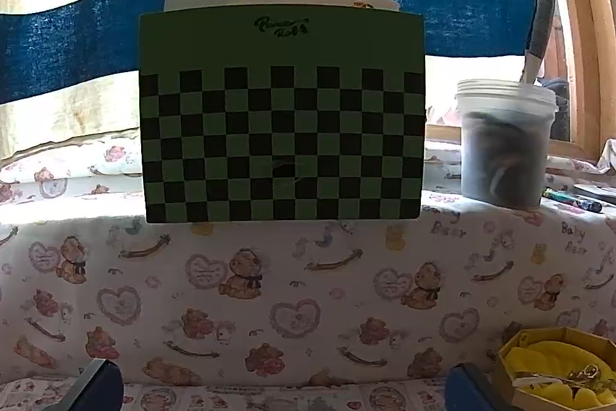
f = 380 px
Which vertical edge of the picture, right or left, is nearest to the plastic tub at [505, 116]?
Right
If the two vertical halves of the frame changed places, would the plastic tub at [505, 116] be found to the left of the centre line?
Yes
